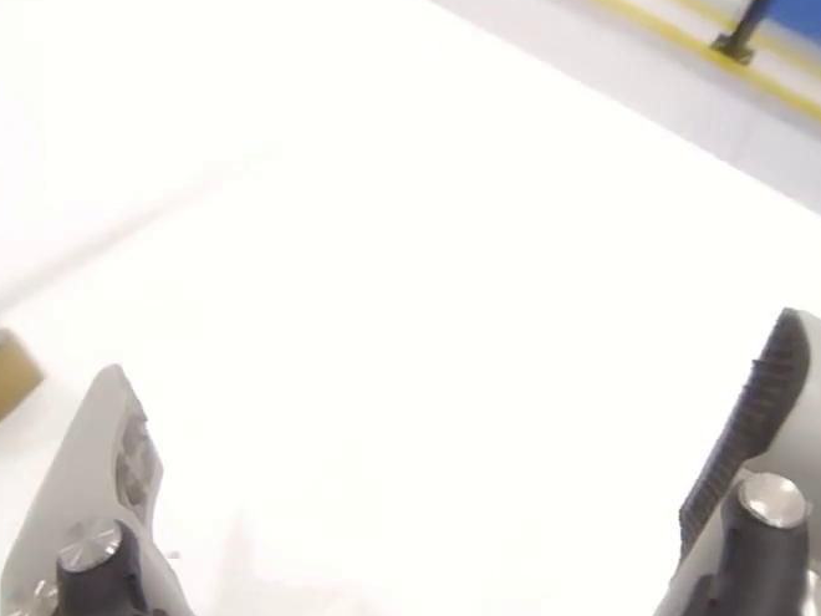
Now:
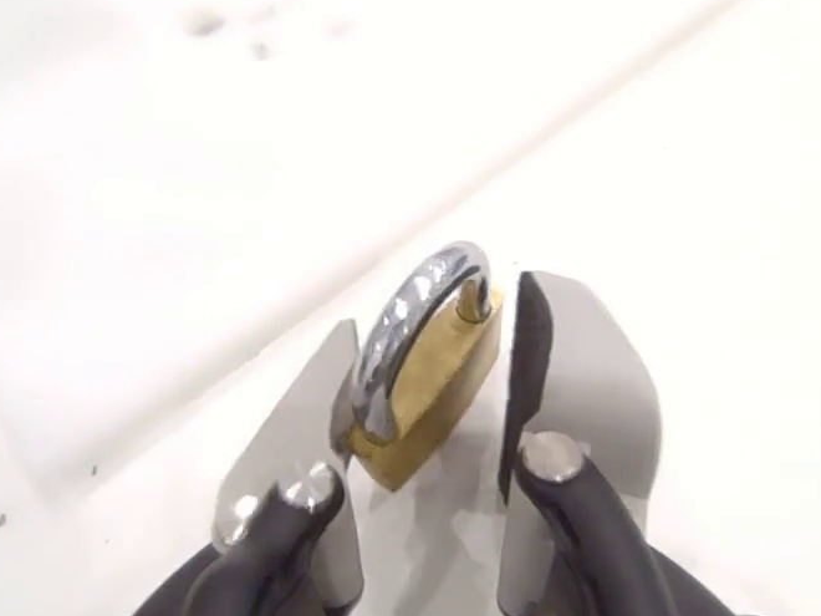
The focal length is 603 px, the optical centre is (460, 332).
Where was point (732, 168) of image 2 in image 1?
[207, 267]
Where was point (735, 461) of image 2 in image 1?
[174, 421]
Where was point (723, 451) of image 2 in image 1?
[168, 417]
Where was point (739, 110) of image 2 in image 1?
[219, 235]
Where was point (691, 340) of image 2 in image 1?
[160, 361]
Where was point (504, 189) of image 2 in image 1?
[59, 284]
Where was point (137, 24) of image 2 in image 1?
out of view
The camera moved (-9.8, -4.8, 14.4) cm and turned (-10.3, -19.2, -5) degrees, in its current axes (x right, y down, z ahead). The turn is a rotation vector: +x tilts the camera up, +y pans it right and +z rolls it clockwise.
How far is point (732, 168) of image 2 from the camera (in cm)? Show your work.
Same point in image 1: (207, 267)
Lens distortion: small
Corrected for the turn = (207, 267) rotated by (10.3, 19.2, 5) degrees = (429, 150)
Shift in x = 429 - 732 = -303 px
Pixels from centre = 429 - 460 = -31 px
Depth = (focal length * move right - pixels from centre * move ahead) / shift = (603 * (-9.8) - (-31) * 14.4) / (-303) = (-5909.4 - (-446.4)) / (-303) = -5463 / (-303) = 18.0 cm
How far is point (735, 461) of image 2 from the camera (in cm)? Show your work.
Same point in image 1: (174, 421)
Lens distortion: small
Corrected for the turn = (174, 421) rotated by (10.3, 19.2, 5) degrees = (395, 294)
Shift in x = 395 - 735 = -340 px
Pixels from centre = 395 - 460 = -65 px
Depth = (focal length * move right - pixels from centre * move ahead) / shift = (603 * (-9.8) - (-65) * 14.4) / (-340) = (-5909.4 - (-936)) / (-340) = -4973.4 / (-340) = 14.6 cm
